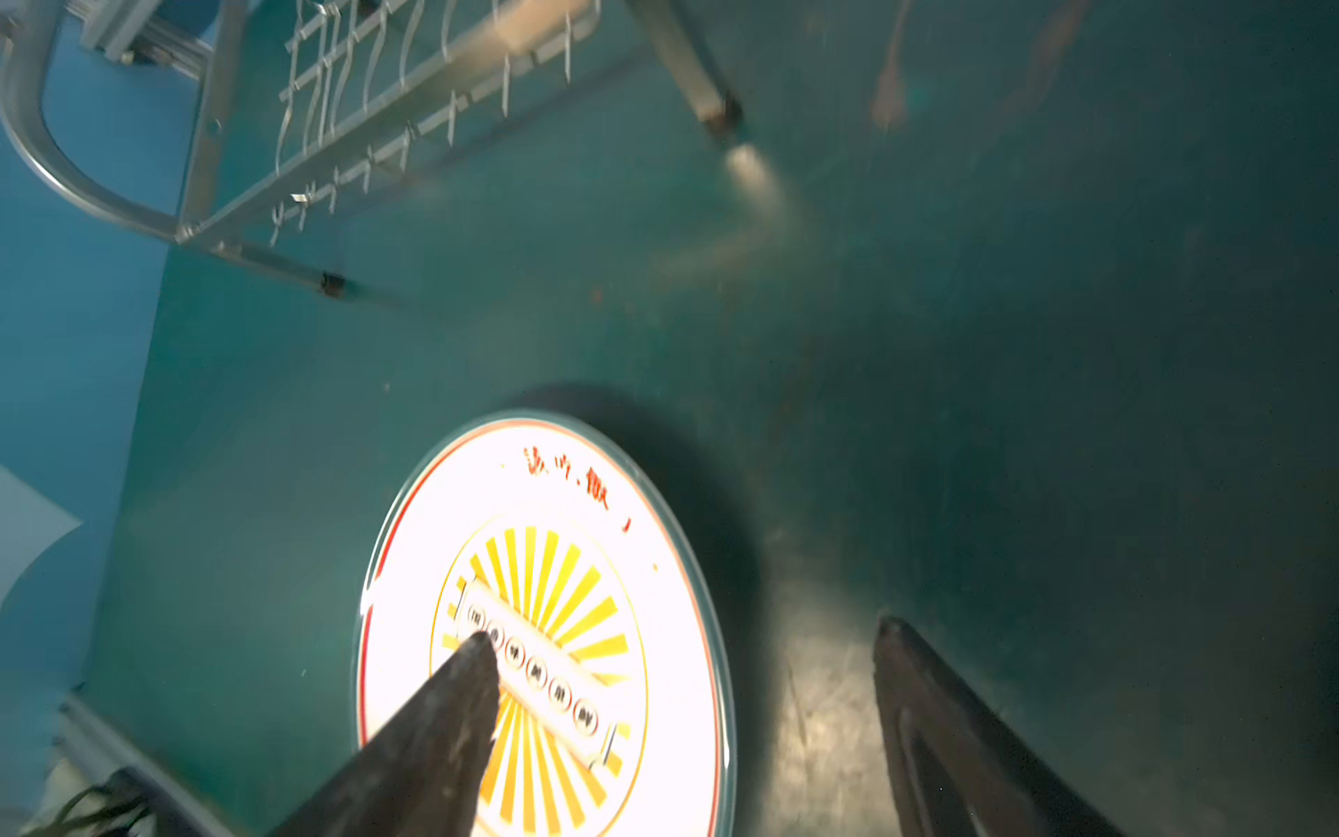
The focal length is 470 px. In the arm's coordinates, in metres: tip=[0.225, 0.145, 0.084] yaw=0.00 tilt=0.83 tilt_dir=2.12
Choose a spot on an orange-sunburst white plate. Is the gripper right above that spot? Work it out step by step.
Orange-sunburst white plate: at (532, 545)
Where the gripper would land: (783, 596)
Gap right in the image ≈ -0.113 m
Gap up in the image ≈ 0.011 m
Image right, in the arm's axes = (cos(yaw), sin(yaw)) = (cos(0.00), sin(0.00)) = (1.000, 0.000)
Image up, in the arm's axes = (-sin(yaw), cos(yaw)) = (0.000, 1.000)
Move = gap right × image right + gap up × image up = -0.113 × (1.000, 0.000) + 0.011 × (0.000, 1.000) = (-0.113, 0.011) m
Goal = tip + move = (0.225, 0.145) + (-0.113, 0.011) = (0.112, 0.156) m
Distance to move = √((-0.113)² + 0.011²) = 0.114 m
Lined up (within 0.02 m)? 0.114 ≥ 0.02, so no
